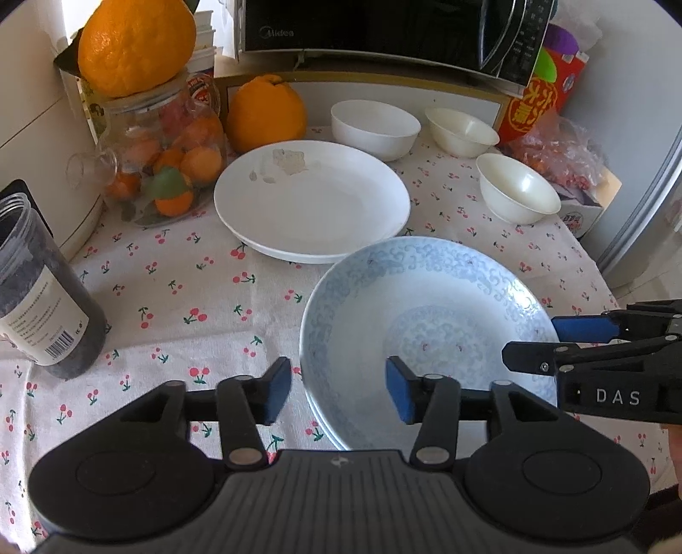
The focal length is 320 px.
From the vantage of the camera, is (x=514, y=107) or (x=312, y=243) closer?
(x=312, y=243)

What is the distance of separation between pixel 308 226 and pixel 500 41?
1.332ft

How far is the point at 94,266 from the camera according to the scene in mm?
218

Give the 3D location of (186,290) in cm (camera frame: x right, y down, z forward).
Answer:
(-11.4, 0.1, 21.9)

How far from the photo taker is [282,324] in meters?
0.213

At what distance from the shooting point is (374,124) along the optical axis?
373 mm

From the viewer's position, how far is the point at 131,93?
16.2cm

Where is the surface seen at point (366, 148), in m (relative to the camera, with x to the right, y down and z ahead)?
(0.031, -0.156, 0.325)

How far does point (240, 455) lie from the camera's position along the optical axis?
0.060 meters

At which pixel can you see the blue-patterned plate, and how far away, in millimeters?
[426,323], 215 millimeters

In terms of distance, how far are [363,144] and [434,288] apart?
7.41 inches

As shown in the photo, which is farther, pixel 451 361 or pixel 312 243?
pixel 312 243

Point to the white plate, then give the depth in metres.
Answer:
(310,200), 0.296 metres

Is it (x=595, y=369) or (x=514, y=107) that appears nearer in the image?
(x=595, y=369)

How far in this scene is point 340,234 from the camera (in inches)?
10.69

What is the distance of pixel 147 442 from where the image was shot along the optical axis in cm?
5.7

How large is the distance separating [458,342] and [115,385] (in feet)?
0.780

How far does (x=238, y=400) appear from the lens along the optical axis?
0.278 ft

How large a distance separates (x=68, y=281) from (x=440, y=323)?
254mm
